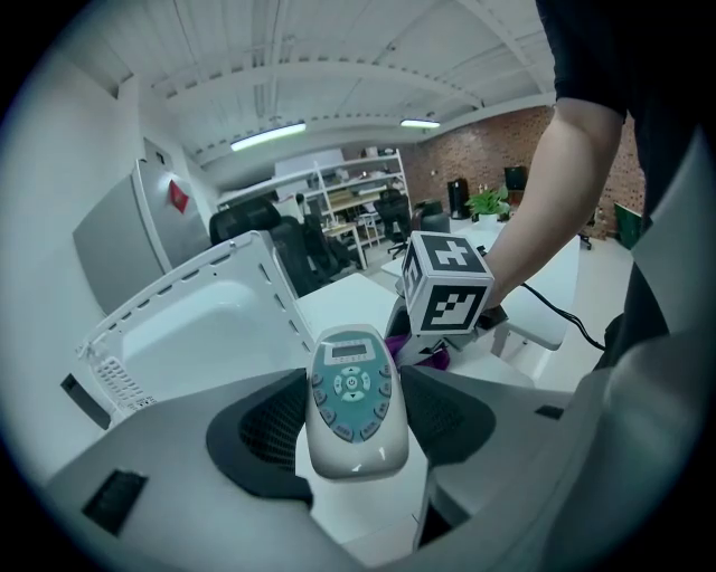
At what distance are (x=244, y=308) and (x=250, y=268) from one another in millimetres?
52

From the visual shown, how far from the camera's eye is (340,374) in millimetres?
85

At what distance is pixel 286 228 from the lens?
823 millimetres

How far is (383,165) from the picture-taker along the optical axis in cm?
362.8

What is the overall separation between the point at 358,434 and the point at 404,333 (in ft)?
0.72

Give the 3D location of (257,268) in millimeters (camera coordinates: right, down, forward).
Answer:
(-127, -20, 201)

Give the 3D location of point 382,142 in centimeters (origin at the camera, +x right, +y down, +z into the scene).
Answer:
(67.2, -368.5, 360.7)

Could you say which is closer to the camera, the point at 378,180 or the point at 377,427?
the point at 377,427

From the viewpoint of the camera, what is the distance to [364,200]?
10.968 feet

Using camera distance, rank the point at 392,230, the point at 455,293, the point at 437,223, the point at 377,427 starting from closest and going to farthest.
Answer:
the point at 377,427
the point at 455,293
the point at 437,223
the point at 392,230

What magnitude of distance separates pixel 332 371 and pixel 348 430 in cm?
3.2

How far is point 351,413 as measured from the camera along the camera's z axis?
71mm

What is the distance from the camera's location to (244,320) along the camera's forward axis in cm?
18.8

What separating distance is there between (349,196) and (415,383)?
3748mm

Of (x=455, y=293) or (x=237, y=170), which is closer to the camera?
(x=455, y=293)

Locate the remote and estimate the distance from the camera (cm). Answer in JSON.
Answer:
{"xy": [355, 397], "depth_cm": 7.7}

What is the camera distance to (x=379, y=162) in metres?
3.44

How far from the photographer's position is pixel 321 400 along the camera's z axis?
0.253ft
